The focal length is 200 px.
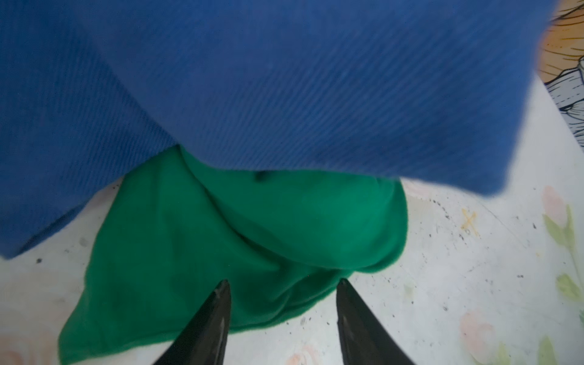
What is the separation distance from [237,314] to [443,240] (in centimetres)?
18.4

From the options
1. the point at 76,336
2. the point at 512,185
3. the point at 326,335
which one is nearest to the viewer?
the point at 76,336

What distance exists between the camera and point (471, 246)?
19.3 cm

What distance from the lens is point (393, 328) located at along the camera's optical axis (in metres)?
0.155

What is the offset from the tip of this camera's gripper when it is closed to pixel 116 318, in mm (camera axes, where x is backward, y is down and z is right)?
(-11, 17, -86)

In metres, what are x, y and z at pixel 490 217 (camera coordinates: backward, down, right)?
(-0.207, 0.038, 0.207)

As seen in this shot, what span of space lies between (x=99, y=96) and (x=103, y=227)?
7.5 centimetres

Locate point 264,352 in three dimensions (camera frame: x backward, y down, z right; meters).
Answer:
(-0.128, 0.103, -0.014)

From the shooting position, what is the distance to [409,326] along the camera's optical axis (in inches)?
6.28

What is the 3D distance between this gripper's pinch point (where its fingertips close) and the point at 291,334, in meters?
0.062

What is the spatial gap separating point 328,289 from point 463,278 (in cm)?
14.7

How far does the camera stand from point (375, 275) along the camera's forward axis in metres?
0.160

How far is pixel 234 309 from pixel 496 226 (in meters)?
0.260

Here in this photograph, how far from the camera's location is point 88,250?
11.5 centimetres

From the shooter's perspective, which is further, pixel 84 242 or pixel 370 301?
pixel 370 301

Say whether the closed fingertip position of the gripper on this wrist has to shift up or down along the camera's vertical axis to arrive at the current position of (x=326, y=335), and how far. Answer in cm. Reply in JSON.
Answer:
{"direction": "down", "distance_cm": 5.1}

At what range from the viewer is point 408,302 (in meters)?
0.163

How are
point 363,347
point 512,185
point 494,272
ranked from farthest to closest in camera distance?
point 512,185 → point 494,272 → point 363,347

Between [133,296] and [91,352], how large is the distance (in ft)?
0.089

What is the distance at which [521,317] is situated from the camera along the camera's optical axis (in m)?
0.192

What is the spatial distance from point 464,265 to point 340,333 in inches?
6.60

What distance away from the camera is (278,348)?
0.430ft

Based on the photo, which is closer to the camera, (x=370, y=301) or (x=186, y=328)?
(x=186, y=328)

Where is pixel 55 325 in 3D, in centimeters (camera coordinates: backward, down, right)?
(-10.5, 7.2, -11.8)

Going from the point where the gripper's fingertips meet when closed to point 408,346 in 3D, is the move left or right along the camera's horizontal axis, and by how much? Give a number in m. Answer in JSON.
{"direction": "right", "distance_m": 0.094}

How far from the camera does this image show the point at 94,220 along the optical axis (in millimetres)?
118

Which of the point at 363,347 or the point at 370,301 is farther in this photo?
the point at 370,301
